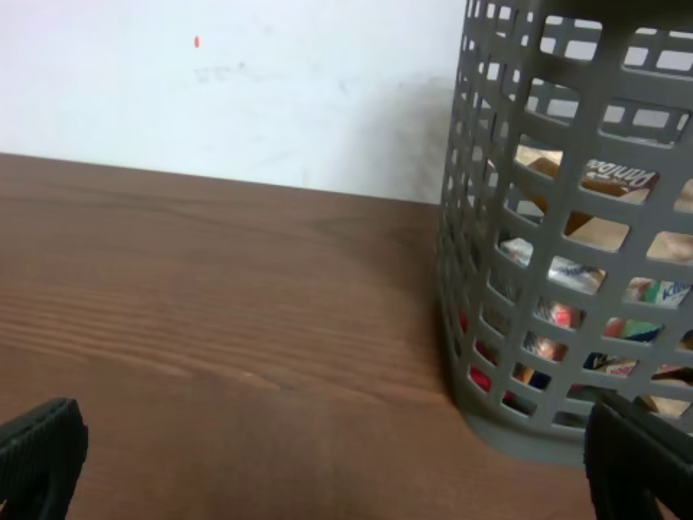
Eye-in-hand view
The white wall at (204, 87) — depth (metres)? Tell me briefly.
The camera sees the white wall at (204, 87) at a depth of 0.559 metres.
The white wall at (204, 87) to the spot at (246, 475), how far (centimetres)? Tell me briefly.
Straight-line distance, the white wall at (204, 87) to the spot at (246, 475): 46.2 centimetres.
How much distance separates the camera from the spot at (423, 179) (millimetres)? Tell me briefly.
Looking through the camera, the spot at (423, 179) is about 607 millimetres away.
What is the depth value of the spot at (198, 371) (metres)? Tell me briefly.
Seen from the camera, the spot at (198, 371) lies at a depth of 0.321 metres.
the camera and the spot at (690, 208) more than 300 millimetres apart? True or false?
False.
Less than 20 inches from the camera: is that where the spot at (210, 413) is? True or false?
True.
